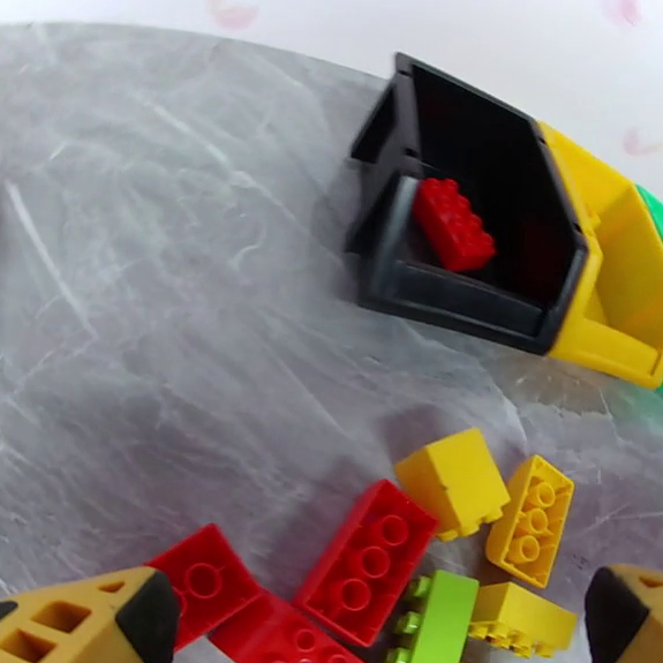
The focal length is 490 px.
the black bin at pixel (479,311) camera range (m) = 0.25
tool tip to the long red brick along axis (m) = 0.07
